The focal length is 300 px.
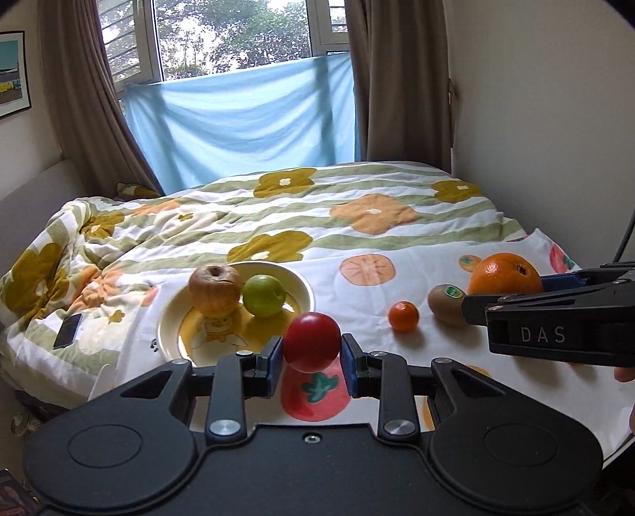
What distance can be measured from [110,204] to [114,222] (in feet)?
0.95

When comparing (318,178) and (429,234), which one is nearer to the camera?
(429,234)

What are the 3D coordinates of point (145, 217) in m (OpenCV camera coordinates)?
(-0.695, -0.240, 1.075)

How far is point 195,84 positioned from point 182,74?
0.12 meters

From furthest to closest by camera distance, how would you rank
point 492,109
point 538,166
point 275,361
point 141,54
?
1. point 141,54
2. point 492,109
3. point 538,166
4. point 275,361

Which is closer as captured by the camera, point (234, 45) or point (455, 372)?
point (455, 372)

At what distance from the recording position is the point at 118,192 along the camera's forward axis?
1.47 m

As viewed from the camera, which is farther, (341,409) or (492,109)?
(492,109)

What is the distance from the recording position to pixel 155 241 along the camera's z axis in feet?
3.23

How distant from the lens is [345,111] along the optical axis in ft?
4.86

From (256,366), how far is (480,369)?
0.889 feet

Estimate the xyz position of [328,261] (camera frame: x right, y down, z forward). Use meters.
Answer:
(0.024, -0.022, 0.470)

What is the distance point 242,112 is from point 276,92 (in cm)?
21.1

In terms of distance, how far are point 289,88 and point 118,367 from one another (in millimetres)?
1558

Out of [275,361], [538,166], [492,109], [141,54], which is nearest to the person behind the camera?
[275,361]

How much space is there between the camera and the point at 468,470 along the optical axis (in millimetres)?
42

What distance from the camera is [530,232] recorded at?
93.2 cm

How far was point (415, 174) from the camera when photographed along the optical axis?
1.21 metres

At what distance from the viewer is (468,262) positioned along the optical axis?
1.408ft

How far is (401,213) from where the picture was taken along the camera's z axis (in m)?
0.95

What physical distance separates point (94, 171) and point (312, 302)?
68.75 inches

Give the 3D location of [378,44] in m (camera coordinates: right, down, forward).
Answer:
(0.314, -1.119, 1.090)

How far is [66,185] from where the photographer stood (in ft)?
3.65
